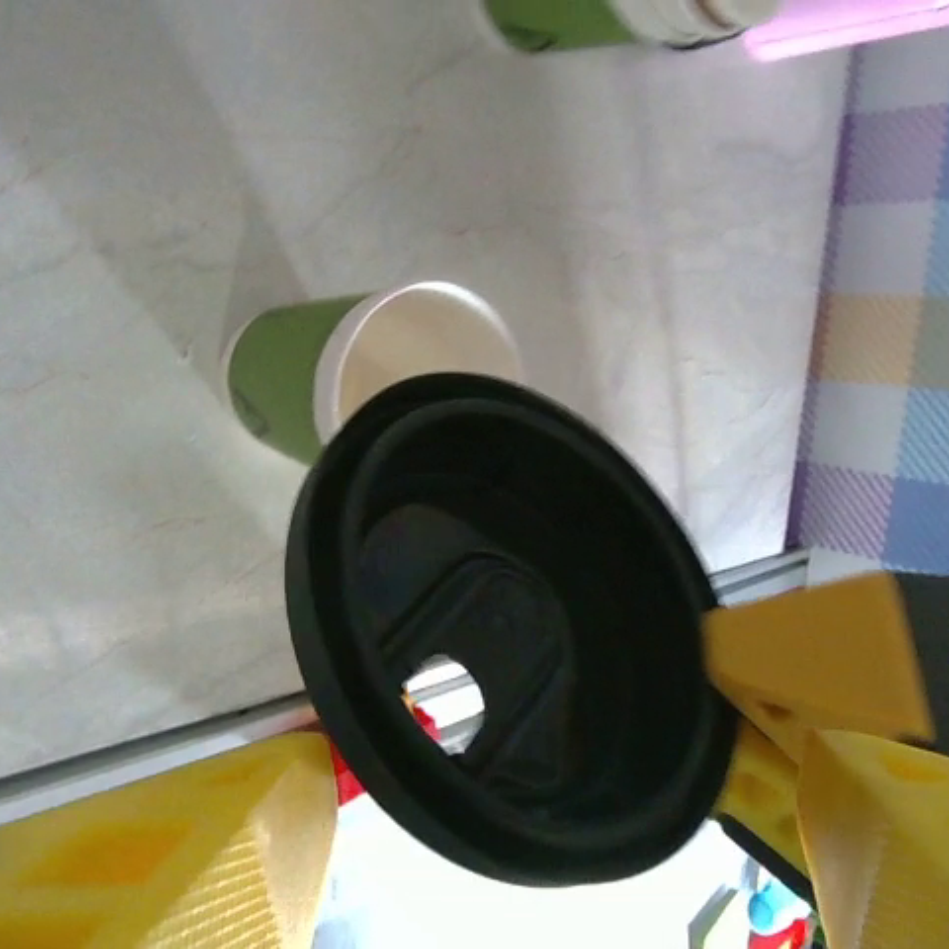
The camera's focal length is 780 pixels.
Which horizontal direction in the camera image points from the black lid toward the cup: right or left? Left
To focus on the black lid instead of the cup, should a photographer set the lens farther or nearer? Nearer
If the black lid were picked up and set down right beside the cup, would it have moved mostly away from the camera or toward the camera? Away from the camera
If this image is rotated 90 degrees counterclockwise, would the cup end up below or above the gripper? Below
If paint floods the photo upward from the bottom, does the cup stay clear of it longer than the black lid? Yes
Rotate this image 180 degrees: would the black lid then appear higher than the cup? Yes
